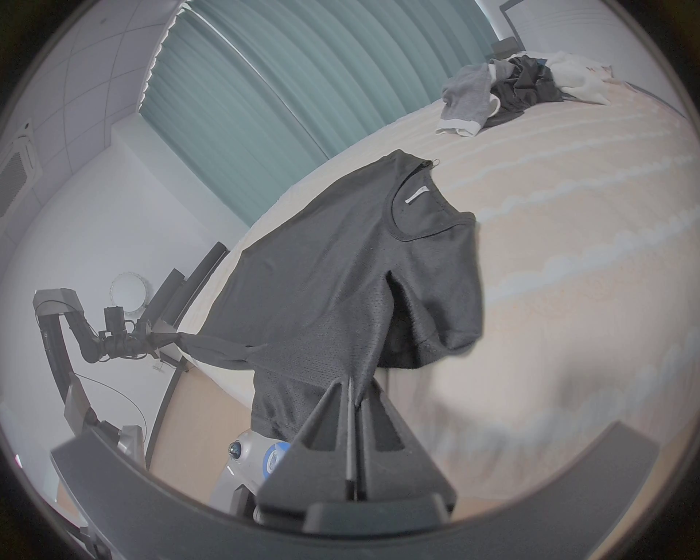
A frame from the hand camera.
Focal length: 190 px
how far is the spot at pixel column 452, row 398 from the spot at pixel column 505, row 275 in real life
(in cm) Format: JSON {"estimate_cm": 7.8}
Can you estimate how far the spot at pixel column 252, row 128 is from the spot at pixel column 206, row 246 in cm? Format: JSON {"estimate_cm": 157.7}
Check whether the distance from the camera to the spot at pixel column 505, row 275 exceeds 20 centimetres. Format: JSON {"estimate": false}
Estimate how far from the lens the spot at pixel column 252, row 128 is. (in cm) Format: JSON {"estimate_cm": 138.1}
Not the pixel distance, the real one: how far is the spot at pixel column 243, row 306 from the spot at pixel column 273, row 317 in cm? Format: JSON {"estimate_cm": 12.7}
Depth estimate for the spot at pixel column 317, row 124, please. (in cm) Format: JSON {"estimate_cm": 132.1}
